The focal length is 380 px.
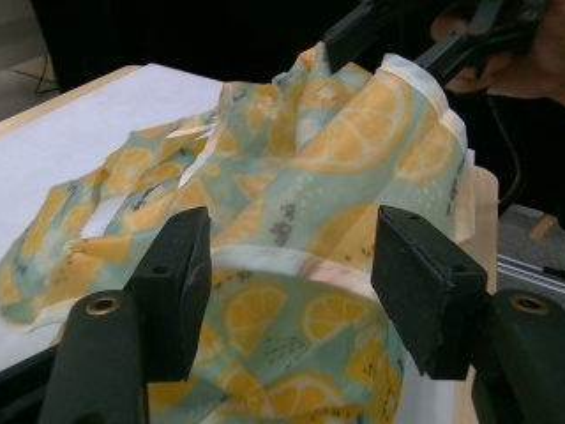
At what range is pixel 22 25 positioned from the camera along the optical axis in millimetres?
1540

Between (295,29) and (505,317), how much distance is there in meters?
1.324

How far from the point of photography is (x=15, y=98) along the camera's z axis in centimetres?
171.7

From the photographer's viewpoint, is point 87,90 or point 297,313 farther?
point 87,90

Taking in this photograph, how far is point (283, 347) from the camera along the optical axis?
15.3 cm

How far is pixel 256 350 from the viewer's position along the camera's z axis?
0.495ft

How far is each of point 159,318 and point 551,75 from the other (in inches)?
12.51

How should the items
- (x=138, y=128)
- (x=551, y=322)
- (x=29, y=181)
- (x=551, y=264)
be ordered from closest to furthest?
(x=551, y=322) → (x=29, y=181) → (x=138, y=128) → (x=551, y=264)

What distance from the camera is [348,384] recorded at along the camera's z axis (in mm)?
158

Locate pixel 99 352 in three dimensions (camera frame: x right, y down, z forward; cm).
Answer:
(-2.7, 2.1, 5.4)

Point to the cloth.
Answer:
[306,159]

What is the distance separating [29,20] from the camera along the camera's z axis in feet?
5.124

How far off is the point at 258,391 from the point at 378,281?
8.0cm

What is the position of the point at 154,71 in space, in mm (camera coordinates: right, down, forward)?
(-203, -222, 592)

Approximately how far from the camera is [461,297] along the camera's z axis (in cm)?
7.3

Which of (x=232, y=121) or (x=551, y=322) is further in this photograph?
(x=232, y=121)

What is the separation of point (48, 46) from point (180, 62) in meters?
0.467

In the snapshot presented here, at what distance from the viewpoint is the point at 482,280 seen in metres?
0.072
